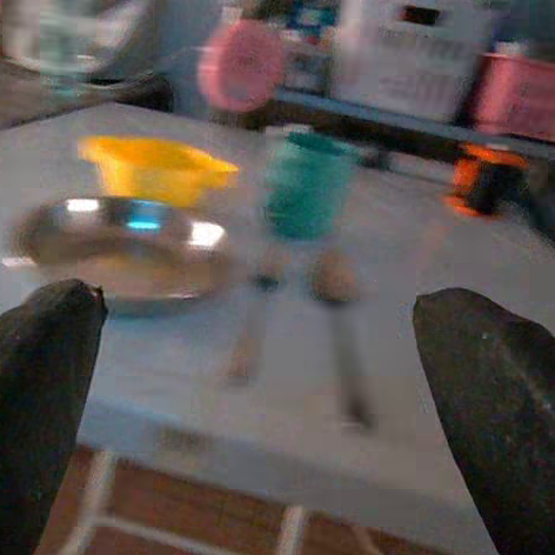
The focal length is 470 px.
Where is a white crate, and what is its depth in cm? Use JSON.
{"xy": [407, 55], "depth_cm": 81.0}
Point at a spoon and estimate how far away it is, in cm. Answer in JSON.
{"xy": [331, 281], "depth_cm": 38.2}
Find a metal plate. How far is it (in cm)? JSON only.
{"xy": [159, 258], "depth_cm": 36.1}
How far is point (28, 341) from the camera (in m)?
0.070
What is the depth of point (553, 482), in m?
0.060
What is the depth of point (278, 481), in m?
0.228
